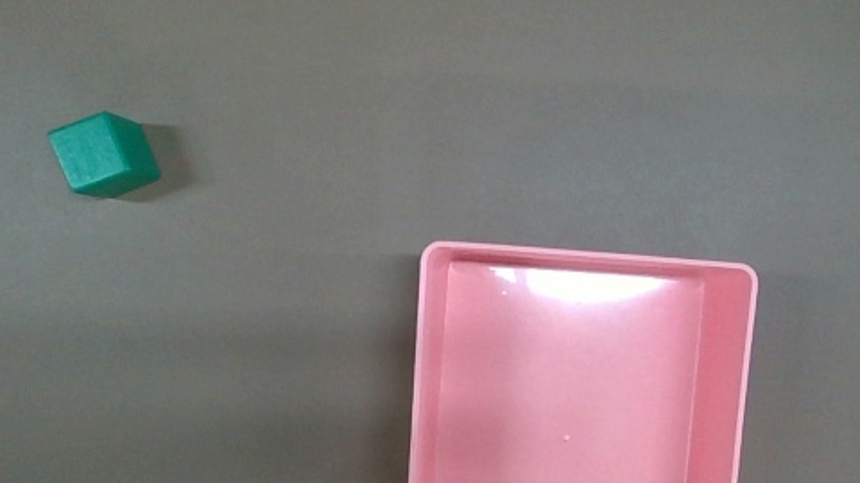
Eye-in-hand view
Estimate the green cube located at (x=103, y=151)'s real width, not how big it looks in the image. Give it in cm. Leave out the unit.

6.4

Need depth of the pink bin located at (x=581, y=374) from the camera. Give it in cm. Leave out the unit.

59.2

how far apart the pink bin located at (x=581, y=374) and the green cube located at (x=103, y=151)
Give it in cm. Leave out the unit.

41.4

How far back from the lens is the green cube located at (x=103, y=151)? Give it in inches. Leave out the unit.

20.6

